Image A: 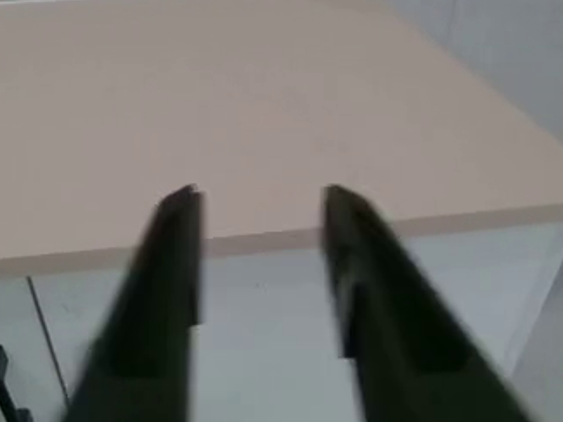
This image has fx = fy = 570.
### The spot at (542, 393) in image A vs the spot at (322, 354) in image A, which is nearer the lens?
the spot at (322, 354) in image A

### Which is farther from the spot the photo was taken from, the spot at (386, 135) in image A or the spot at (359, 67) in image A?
the spot at (359, 67) in image A

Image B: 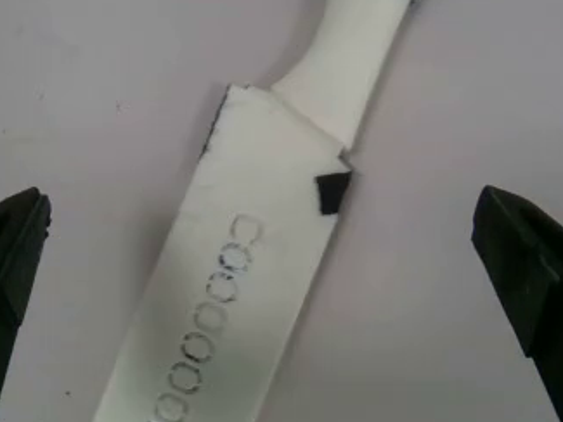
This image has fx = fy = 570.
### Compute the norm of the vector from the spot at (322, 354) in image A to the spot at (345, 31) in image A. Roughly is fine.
~33 cm

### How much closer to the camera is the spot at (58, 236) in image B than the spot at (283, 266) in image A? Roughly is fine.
30 cm

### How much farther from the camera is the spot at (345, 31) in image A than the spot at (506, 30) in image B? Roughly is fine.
44 cm

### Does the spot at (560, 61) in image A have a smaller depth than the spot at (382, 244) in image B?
no

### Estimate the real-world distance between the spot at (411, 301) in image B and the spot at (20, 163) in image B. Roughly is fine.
~11 cm

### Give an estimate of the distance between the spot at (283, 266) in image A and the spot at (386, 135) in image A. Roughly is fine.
~13 cm

